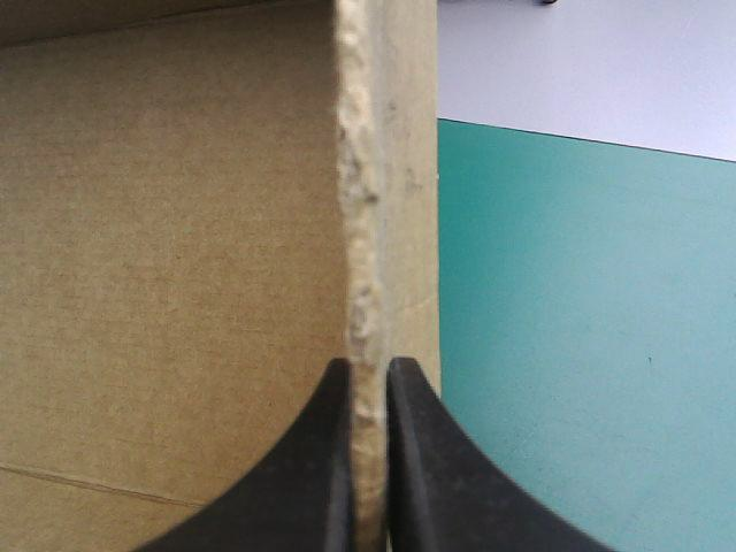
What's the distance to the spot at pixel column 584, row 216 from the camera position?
Around 53.3 centimetres.

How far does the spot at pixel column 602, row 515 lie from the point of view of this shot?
Its depth is about 39.1 centimetres.

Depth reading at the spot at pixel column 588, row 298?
It's about 48.4 centimetres away.

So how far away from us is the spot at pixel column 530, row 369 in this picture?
Roughly 46.1 centimetres from the viewpoint.

